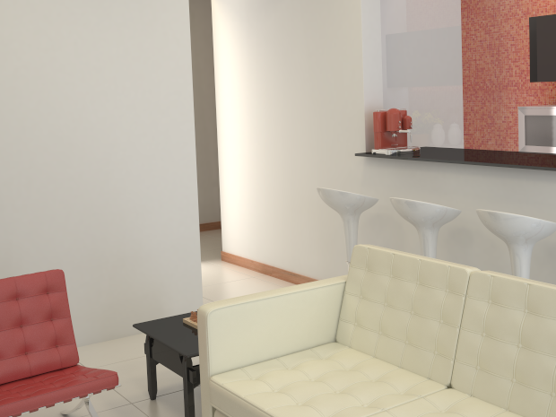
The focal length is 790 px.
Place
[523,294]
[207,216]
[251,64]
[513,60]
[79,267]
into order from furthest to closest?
[207,216], [513,60], [251,64], [79,267], [523,294]

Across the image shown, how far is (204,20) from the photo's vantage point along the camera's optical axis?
31.5 ft

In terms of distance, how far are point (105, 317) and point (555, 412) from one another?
11.4 feet

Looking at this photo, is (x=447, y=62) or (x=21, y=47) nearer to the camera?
(x=21, y=47)

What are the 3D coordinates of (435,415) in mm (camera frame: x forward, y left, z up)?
(3118, -603, -791)

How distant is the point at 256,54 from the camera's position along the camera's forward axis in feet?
23.6

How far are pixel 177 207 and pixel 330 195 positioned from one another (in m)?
1.15

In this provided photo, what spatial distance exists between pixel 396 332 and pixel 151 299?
2.59 metres

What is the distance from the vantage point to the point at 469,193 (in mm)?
5229

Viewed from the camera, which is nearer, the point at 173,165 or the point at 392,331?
the point at 392,331

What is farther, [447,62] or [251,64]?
[251,64]

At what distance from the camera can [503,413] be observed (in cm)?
310

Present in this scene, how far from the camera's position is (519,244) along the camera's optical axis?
14.5 ft

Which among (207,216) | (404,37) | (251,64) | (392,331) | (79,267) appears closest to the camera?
(392,331)

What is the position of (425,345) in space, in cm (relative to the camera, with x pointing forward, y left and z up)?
(353, -64, -60)

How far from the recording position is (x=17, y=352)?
4.02 metres

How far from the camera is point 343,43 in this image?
6.13 meters

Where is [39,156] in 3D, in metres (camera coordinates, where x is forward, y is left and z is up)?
(5.25, 1.59, 0.35)

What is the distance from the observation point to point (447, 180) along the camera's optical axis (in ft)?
17.6

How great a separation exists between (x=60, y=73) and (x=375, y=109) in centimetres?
236

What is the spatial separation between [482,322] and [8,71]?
342cm

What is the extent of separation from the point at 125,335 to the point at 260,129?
2431 mm

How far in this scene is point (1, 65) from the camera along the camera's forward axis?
5.05m
